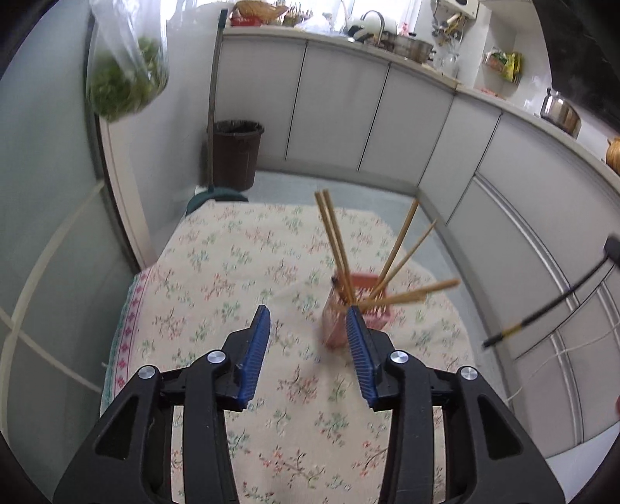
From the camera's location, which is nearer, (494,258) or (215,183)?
(494,258)

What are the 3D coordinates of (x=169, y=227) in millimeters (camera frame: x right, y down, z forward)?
(-512, -96, 760)

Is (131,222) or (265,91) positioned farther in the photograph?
(265,91)

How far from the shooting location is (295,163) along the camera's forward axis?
4.006 ft

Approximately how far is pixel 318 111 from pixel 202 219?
0.851 m

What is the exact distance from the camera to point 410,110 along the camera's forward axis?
991 millimetres

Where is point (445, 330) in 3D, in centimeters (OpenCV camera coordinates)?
(26.1, 14.7, 39.1)

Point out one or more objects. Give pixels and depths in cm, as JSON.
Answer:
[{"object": "pink holder", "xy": [337, 328], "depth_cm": 30.3}, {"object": "table", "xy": [216, 279], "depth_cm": 39.3}]

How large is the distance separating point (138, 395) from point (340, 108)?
1233 millimetres

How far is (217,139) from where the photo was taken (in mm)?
846

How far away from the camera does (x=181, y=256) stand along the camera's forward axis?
40.8 cm

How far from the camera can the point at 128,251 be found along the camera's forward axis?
1.175 ft

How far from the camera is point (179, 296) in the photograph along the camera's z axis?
1.155 feet

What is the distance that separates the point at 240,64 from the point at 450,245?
1.323m

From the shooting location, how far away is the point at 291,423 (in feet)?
0.832

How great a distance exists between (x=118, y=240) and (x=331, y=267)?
0.411 meters

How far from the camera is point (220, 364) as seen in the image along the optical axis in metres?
0.073
